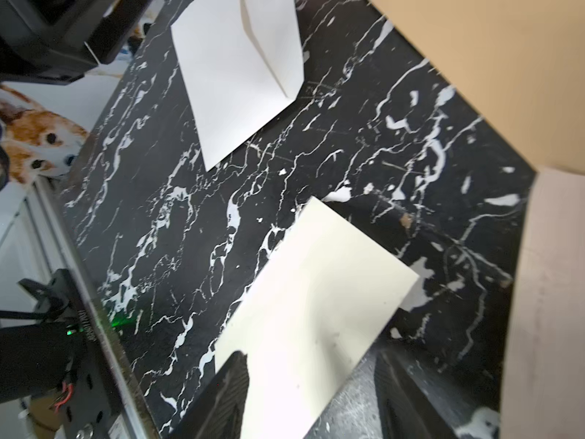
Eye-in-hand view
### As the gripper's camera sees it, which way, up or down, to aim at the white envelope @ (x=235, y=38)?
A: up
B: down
A

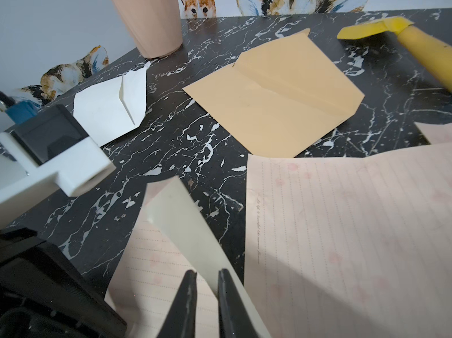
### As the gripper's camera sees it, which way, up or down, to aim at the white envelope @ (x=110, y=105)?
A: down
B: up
B

